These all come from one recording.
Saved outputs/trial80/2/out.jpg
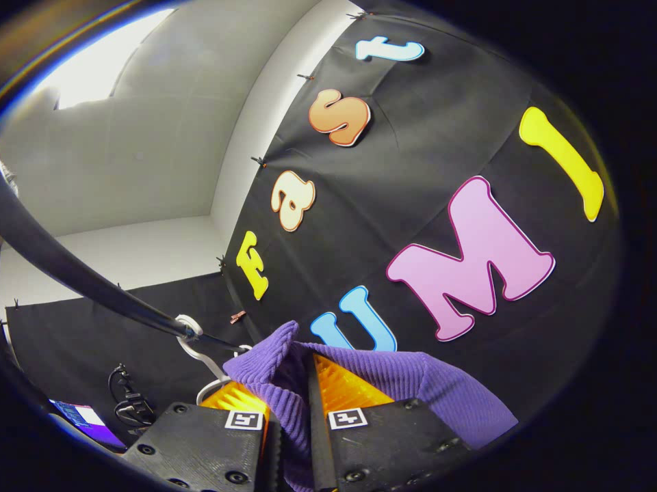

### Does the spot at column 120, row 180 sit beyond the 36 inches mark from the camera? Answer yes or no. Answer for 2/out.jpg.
yes

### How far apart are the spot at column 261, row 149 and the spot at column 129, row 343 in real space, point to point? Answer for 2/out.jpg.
69.4 inches

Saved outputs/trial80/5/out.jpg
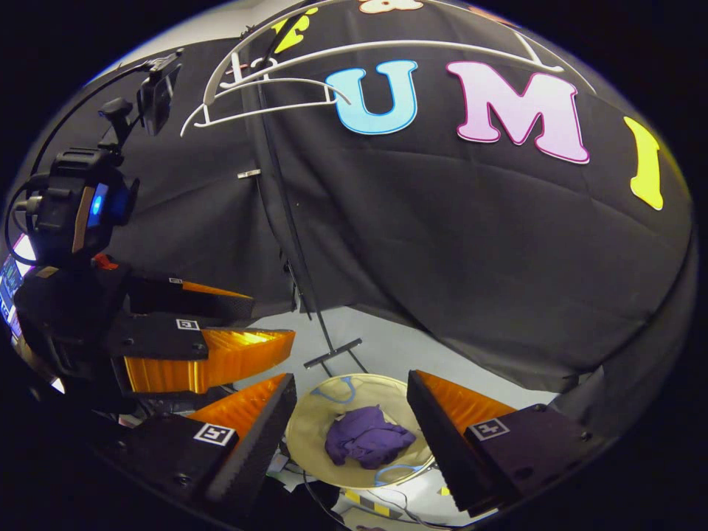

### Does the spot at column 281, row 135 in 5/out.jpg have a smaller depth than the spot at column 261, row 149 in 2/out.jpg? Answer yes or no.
yes

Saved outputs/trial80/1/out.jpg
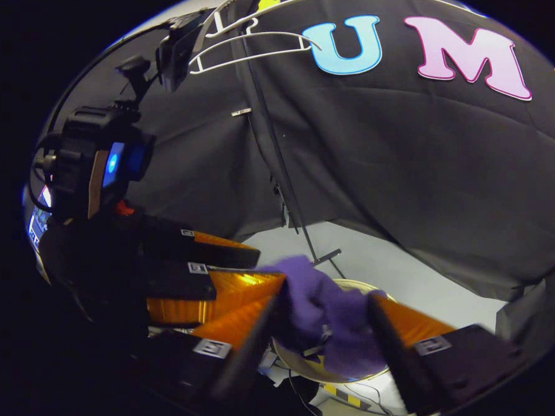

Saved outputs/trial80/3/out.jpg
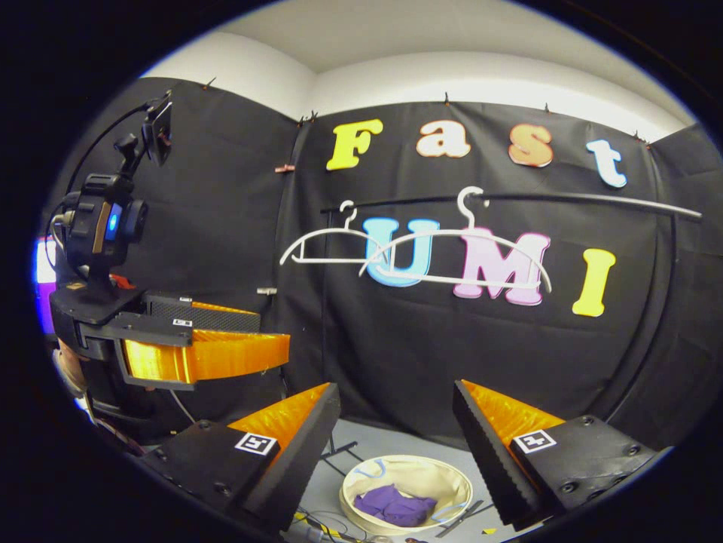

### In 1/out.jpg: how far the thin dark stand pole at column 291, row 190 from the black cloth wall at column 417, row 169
18.8 inches

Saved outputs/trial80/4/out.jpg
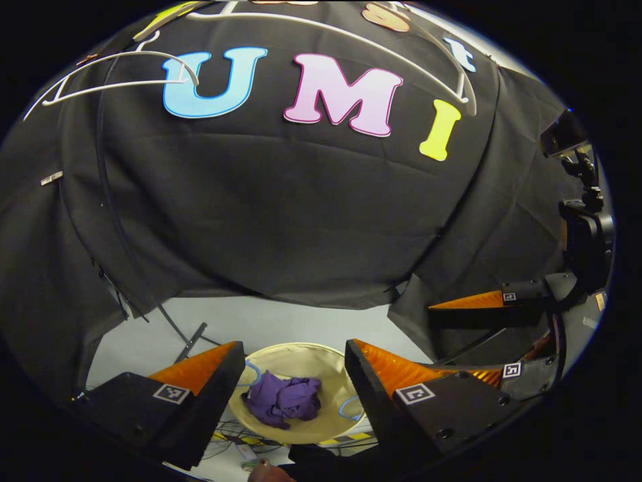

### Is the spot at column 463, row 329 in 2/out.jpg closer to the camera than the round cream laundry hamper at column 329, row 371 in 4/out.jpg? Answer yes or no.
yes

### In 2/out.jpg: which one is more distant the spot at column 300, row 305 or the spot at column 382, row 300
the spot at column 300, row 305

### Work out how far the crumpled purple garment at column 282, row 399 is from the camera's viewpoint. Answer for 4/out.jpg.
21.4 inches

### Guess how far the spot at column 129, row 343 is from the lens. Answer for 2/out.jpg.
28.8 inches

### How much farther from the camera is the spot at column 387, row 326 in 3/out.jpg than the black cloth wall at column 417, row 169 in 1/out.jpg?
17.7 inches

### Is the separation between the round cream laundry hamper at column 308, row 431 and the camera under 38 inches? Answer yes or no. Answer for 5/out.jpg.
yes

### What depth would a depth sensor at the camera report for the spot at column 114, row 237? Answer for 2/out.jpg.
65.0 inches

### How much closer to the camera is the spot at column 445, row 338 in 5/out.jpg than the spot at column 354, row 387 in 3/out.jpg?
6.4 inches

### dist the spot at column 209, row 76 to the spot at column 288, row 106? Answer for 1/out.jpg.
19.2 inches

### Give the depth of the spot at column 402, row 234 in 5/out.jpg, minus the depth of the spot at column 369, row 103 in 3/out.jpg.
-9.6 inches

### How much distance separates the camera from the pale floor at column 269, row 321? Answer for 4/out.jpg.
40.2 inches

